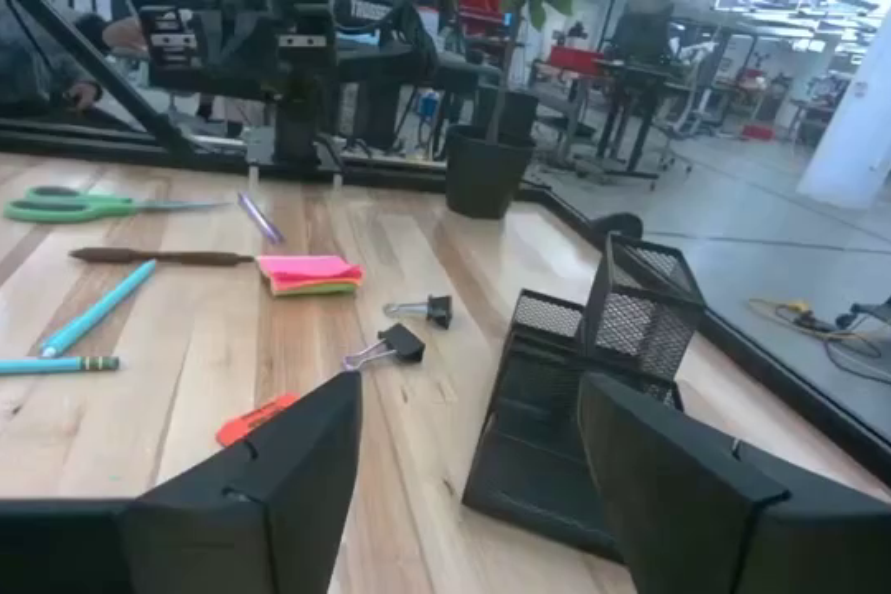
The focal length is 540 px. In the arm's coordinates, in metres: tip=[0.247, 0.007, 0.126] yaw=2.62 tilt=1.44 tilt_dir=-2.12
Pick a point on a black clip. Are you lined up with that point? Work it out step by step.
Black clip: pixel (403, 345)
Going straight down, the gripper lands: below the image
Gap right in the image ≈ 0.006 m
Gap up in the image ≈ 0.234 m
Image right, in the arm's axes = (cos(yaw), sin(yaw)) = (cos(2.62), sin(2.62)) = (-0.867, 0.498)
Image up, in the arm's axes = (-sin(yaw), cos(yaw)) = (-0.498, -0.867)
Move = gap right × image right + gap up × image up = 0.006 × (-0.867, 0.498) + 0.234 × (-0.498, -0.867) = (-0.122, -0.200) m
Goal = tip + move = (0.247, 0.007) + (-0.122, -0.200) = (0.125, -0.193) m
Distance to move = √((-0.122)² + (-0.200)²) = 0.234 m
Lined up (within 0.02 m)? 0.234 ≥ 0.02, so no
